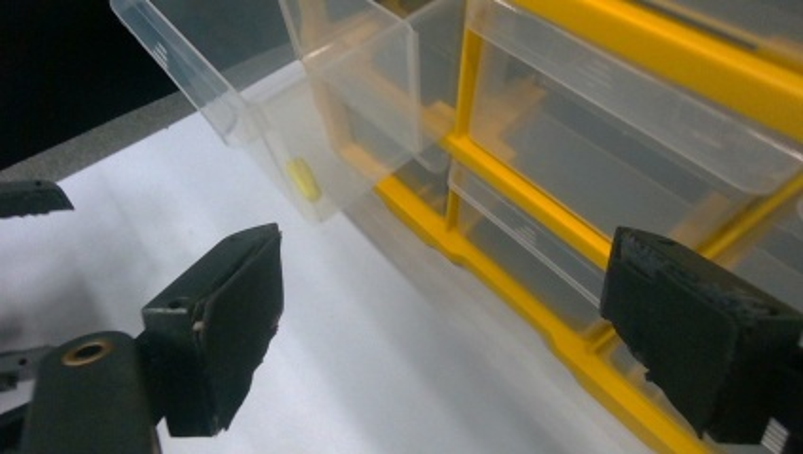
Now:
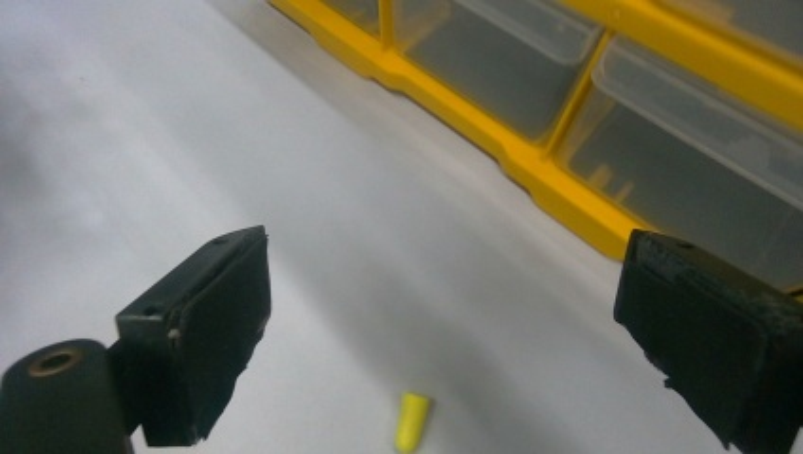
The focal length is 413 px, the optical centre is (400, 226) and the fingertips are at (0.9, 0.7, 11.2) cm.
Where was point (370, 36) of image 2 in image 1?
[436, 215]
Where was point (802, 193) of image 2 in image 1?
out of view
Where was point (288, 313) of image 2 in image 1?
out of view
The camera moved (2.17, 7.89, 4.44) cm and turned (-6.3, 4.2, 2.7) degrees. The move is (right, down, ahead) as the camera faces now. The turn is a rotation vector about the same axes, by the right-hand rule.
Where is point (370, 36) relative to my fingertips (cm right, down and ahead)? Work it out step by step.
In image 1: (436, 215)
Lens distortion: small
Without the rotation = (436, 215) rotated by (6.3, -4.2, -2.7) degrees = (404, 168)
Shift in y = 168 - 36 = 132 px
Pixels from centre = 168 - 226 = -58 px
Depth = (focal length × move down - pixels from centre × move ahead) / shift = (413 × 7.89 - (-58) × 4.44) / 132 = (3258.57 - (-257.52)) / 132 = 3516.09 / 132 = 26.6 cm
Right of the camera = (x - centre x) × depth / focal length = (370 - 400) × 26.6 / 413 = -1.9 cm
Down from the camera = (y - centre y) × depth / focal length = (36 - 226) × 26.6 / 413 = -12.2 cm
From the fingertips = (right, down, depth) - fingertips = (-1.9, -12.2, 26.6) - (0.9, 0.7, 11.2) = (-2.8, -12.9, 15.4) cm
Would the fingertips close on that exact spot? no
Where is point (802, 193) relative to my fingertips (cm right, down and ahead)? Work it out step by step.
In image 1: out of view, so can't triangulate
Depth by eye ≈ 13.0 cm
Right of the camera = (x - centre x) × depth / focal length = (802 - 400) × 13.0 / 413 = 12.7 cm
Down from the camera = (y - centre y) × depth / focal length = (193 - 226) × 13.0 / 413 = -1.0 cm
From the fingertips = (right, down, depth) - fingertips = (12.7, -1.0, 13.0) - (0.9, 0.7, 11.2) = (11.8, -1.7, 1.8) cm
Would the fingertips close on that exact spot? no
